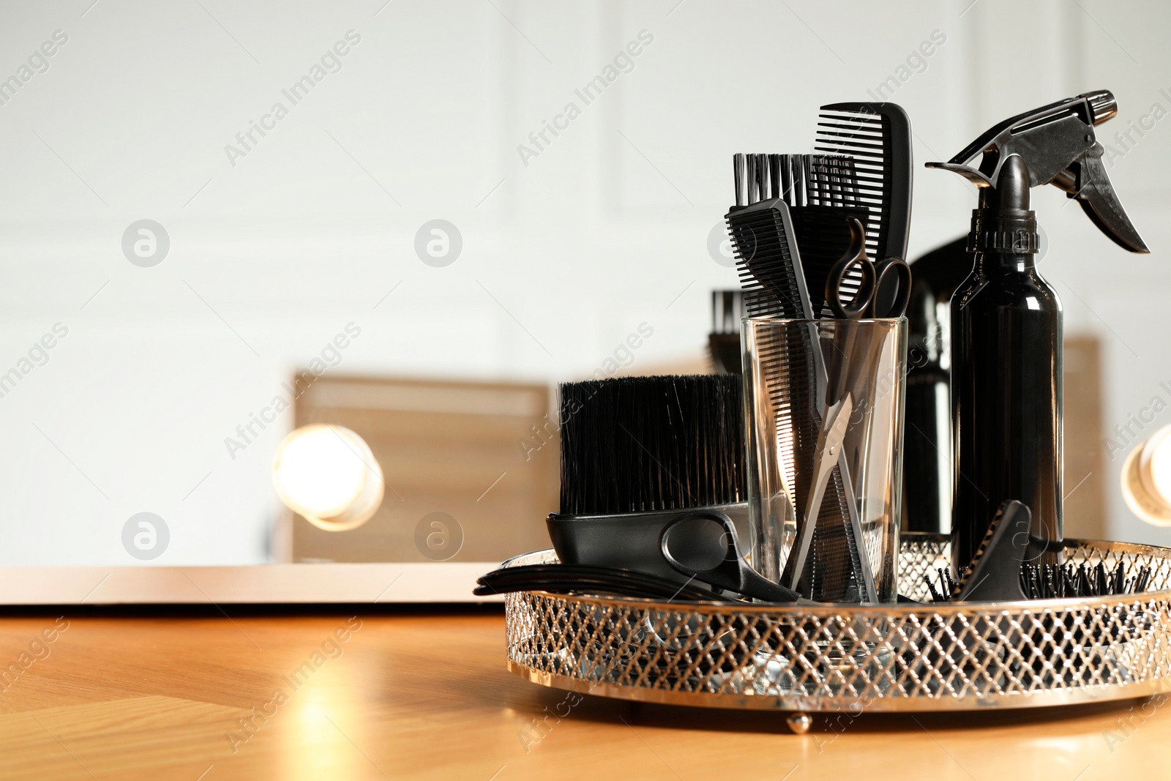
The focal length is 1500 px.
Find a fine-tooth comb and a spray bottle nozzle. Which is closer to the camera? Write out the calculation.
Fine-tooth comb: pixel (793, 369), depth ≈ 64.1 cm
Spray bottle nozzle: pixel (1057, 159), depth ≈ 71.5 cm
Compare the depths: 64.1 < 71.5
Closer: fine-tooth comb
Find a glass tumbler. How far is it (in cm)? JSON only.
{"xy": [825, 453], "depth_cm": 63.2}
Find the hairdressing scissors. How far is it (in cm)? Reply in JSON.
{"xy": [868, 281], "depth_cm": 63.8}
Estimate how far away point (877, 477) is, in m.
0.65
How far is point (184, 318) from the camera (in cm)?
95.6
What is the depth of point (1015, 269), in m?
0.71
